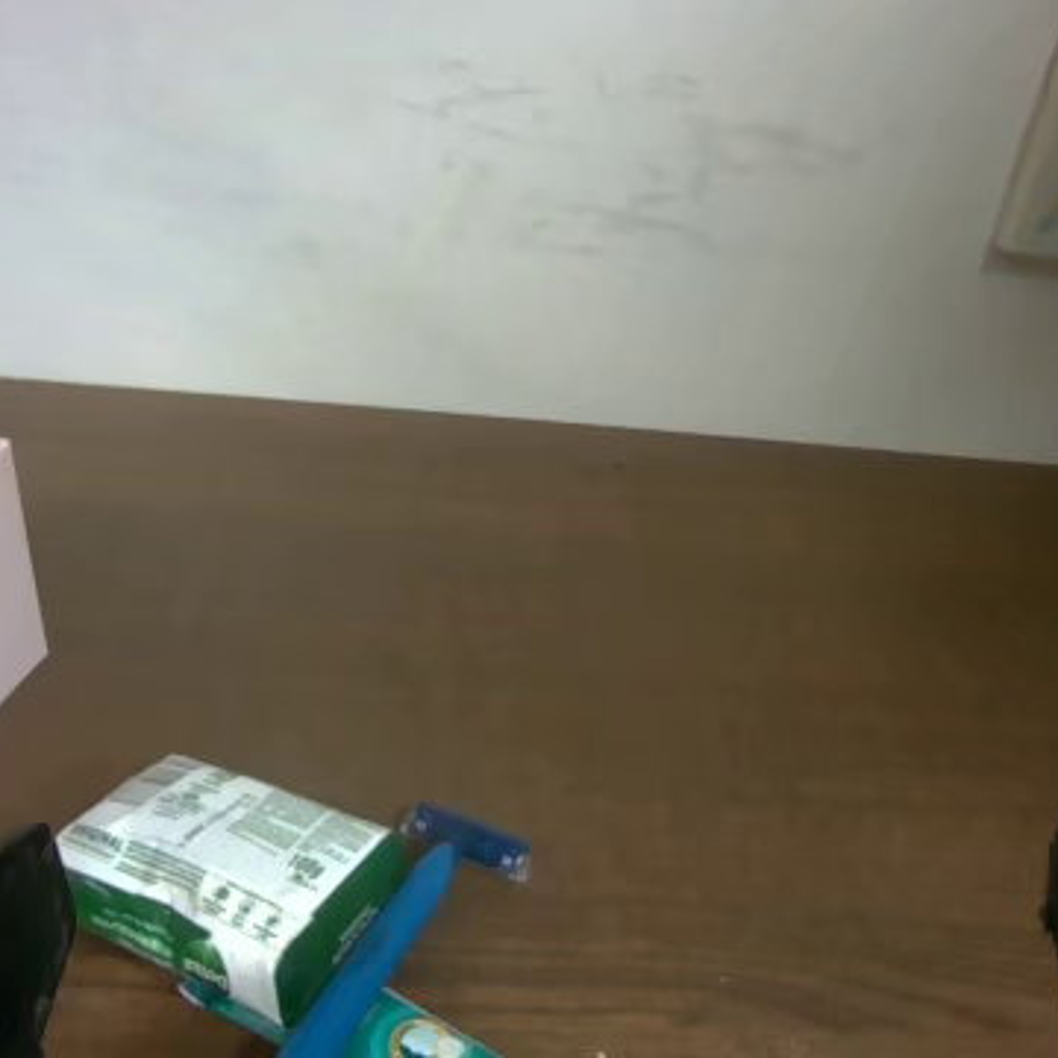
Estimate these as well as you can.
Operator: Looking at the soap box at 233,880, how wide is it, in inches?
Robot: roughly 2.1 in
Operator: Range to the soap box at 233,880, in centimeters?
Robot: roughly 24.7 cm
